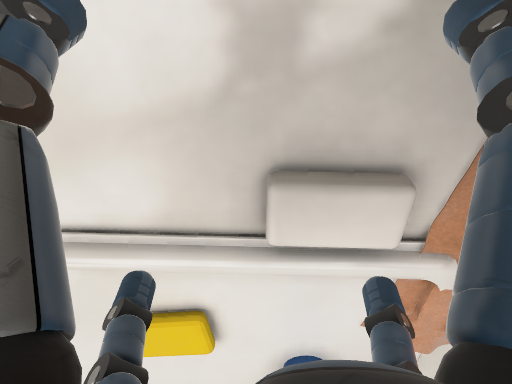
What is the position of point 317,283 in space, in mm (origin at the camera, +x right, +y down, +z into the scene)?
(76, 114, 412)

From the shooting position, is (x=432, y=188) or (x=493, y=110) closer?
(x=493, y=110)

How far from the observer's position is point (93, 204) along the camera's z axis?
1.191ft

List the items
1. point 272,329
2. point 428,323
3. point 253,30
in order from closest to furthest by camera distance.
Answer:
1. point 253,30
2. point 428,323
3. point 272,329

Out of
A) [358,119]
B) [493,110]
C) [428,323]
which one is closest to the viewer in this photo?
[493,110]

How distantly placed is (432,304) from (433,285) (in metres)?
0.029

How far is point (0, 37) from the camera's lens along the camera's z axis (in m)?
0.084

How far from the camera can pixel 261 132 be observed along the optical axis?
30.9 cm

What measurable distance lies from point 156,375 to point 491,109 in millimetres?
618

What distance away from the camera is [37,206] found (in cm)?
6.3

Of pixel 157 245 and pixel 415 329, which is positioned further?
pixel 415 329

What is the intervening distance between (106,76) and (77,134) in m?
0.069

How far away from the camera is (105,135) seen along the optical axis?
0.315 meters

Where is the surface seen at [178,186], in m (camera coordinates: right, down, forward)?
(-0.081, -0.006, 0.346)

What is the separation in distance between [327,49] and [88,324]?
0.474m

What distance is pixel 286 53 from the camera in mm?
269

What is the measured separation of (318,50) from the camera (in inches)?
10.50

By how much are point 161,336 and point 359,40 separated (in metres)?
0.415

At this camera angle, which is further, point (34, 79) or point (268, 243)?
point (268, 243)

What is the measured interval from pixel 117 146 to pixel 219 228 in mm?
138

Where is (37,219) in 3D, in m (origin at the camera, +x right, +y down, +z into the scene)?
(-0.040, 0.005, 0.061)

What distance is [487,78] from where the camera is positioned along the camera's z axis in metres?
0.087

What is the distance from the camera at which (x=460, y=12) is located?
11.4 centimetres
